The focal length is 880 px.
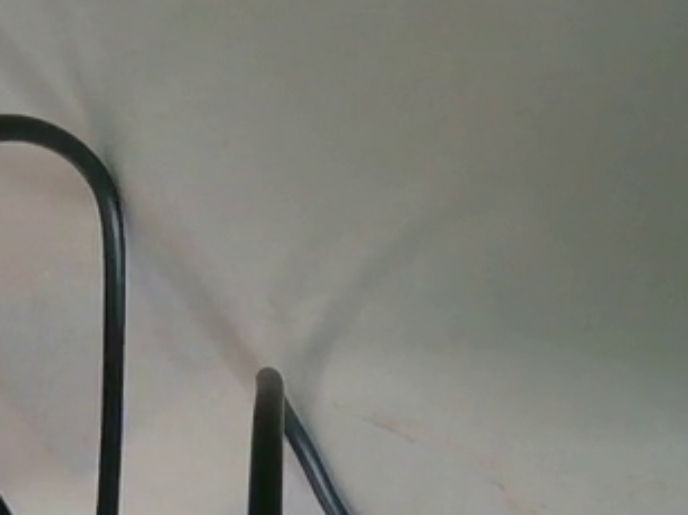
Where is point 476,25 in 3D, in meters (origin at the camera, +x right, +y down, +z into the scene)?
(0.011, -0.019, 0.074)

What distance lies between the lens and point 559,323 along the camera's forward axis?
0.291 feet

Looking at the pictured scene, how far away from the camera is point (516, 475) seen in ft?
0.36

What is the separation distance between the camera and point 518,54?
7.3cm

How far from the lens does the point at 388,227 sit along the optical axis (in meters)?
0.10

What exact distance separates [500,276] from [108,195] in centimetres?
6.1

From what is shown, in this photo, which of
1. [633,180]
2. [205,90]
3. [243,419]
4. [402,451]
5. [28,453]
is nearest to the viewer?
[633,180]

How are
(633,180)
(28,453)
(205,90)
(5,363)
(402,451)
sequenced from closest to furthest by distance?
(633,180) < (205,90) < (402,451) < (5,363) < (28,453)

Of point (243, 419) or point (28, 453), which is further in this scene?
point (28, 453)

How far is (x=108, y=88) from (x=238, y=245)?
2.6 cm

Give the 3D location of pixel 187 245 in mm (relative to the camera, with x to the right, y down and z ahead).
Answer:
(-22, -2, 123)

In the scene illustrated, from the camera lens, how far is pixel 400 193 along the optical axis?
91mm

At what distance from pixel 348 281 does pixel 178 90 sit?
1.18 inches

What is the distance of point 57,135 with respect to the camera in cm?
12.0

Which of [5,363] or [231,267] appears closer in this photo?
[231,267]

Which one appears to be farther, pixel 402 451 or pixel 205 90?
pixel 402 451

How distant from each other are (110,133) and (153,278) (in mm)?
27

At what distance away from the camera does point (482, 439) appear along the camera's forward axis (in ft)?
0.35

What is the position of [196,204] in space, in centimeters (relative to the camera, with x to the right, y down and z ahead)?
(-2.0, -0.7, 11.5)

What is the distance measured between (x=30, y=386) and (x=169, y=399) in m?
0.07

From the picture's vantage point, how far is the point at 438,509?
0.410 ft

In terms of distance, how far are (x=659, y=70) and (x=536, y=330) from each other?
32mm

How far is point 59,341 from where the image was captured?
0.18m
